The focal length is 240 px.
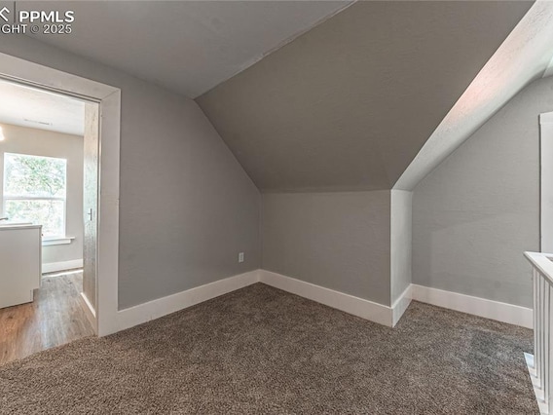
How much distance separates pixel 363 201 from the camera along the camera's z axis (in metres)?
2.44

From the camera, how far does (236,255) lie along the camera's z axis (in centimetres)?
305

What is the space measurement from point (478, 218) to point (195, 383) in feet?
9.59

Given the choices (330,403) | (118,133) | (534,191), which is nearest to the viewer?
(330,403)

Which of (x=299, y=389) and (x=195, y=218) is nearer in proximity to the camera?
(x=299, y=389)

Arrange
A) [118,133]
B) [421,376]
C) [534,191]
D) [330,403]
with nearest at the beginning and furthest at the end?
[330,403], [421,376], [118,133], [534,191]

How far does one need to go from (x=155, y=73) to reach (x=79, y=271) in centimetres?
353

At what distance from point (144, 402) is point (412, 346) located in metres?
1.89

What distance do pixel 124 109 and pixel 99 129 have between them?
265 mm

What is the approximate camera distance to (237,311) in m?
2.41

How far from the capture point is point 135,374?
148 centimetres

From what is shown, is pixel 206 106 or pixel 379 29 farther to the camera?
pixel 206 106

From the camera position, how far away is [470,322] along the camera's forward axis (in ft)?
7.68

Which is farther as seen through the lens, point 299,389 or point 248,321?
point 248,321

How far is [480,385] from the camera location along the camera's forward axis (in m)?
1.55

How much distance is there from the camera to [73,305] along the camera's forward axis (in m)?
2.49

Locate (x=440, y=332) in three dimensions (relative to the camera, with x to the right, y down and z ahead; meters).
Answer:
(1.40, 1.08, 2.14)

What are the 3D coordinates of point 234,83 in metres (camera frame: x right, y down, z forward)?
(-0.39, -1.11, 2.12)

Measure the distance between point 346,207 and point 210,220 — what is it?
4.98ft

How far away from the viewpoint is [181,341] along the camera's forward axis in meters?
1.86

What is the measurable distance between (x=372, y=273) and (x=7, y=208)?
5.04 meters

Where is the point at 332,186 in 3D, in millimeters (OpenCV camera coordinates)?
(594, -226, 2620)

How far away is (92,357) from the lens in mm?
1635
